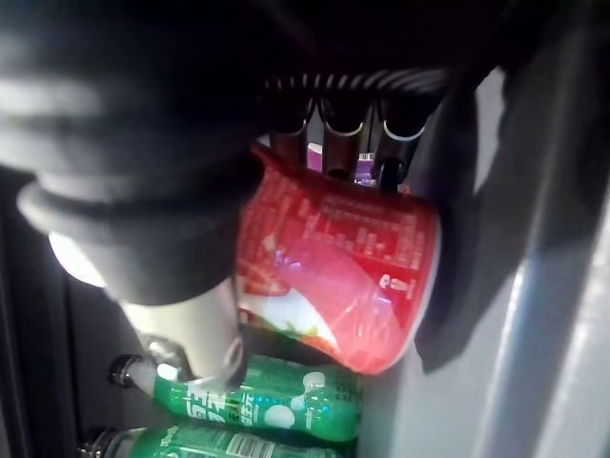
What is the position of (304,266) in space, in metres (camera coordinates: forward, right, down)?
(0.092, 0.002, 0.008)

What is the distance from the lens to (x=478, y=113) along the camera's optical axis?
0.265 ft

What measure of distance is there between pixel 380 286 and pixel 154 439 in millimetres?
248

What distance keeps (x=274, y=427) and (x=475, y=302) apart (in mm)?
206

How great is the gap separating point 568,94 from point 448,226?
51 millimetres

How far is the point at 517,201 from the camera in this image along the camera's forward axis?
63 mm

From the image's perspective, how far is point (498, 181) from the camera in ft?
0.229

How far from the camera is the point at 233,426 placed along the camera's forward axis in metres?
0.228

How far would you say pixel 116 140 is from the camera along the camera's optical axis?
0.135ft

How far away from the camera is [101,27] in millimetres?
35

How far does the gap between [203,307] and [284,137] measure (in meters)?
0.076

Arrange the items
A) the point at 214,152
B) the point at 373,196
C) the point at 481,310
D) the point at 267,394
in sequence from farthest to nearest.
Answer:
1. the point at 267,394
2. the point at 373,196
3. the point at 481,310
4. the point at 214,152

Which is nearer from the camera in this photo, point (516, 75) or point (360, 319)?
point (516, 75)

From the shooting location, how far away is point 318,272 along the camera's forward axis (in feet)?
0.302

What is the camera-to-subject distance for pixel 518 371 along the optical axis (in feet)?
0.198

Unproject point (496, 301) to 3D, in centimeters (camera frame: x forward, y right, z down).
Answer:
(6.8, 4.7, 1.5)

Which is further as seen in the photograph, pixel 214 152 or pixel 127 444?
pixel 127 444
